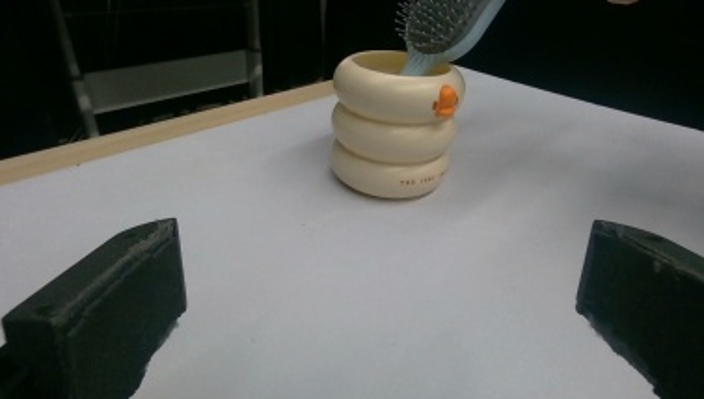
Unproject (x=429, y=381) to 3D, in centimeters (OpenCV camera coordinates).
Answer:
(3.8, 9.1, 20.0)

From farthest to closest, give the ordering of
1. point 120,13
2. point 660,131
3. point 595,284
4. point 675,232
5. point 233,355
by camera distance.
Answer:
1. point 120,13
2. point 660,131
3. point 675,232
4. point 233,355
5. point 595,284

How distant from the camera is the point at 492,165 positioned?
408 millimetres

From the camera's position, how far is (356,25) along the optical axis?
1640mm

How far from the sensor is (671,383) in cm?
7.1

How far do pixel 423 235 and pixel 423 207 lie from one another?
0.126 feet

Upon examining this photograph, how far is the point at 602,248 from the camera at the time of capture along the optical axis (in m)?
0.085

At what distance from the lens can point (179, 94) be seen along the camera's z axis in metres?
1.723

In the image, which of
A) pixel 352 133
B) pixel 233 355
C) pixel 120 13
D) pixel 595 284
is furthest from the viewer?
pixel 120 13

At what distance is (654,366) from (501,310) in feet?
0.584

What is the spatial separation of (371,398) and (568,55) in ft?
2.664

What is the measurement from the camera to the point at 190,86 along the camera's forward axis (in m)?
1.750

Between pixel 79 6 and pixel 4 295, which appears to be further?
pixel 79 6

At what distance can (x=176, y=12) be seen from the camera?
5.238ft

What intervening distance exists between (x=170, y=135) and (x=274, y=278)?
11.22 inches

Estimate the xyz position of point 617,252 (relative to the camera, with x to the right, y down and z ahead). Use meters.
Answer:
(0.053, 0.011, 0.081)

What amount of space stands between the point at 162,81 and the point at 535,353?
69.84 inches

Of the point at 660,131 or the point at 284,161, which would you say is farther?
the point at 660,131

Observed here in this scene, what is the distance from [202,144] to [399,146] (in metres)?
0.208

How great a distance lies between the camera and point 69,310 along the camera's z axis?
0.176ft

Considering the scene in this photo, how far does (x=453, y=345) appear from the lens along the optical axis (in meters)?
0.220

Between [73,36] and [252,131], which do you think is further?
[73,36]

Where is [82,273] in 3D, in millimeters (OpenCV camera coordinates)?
(-43, 12, 63)
